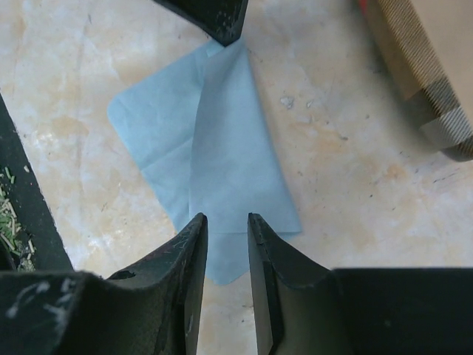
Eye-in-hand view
> Camera view: the light blue cloth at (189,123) left or right of the gripper?
(A) right
(B) left
B
> Moving forward 10 cm along where it's aimed, does the hand stay short of the light blue cloth?
(A) Yes
(B) No
B
